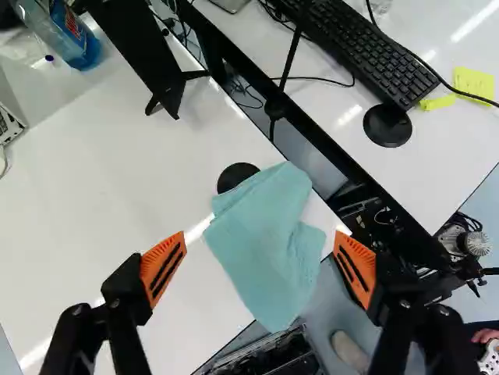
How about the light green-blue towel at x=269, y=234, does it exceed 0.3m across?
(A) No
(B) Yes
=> (A) No
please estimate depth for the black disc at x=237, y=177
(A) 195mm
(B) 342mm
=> (B) 342mm
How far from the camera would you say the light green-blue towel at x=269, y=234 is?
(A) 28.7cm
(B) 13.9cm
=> (A) 28.7cm
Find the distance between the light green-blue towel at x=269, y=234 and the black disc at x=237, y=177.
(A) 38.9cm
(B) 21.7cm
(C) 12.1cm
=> (C) 12.1cm
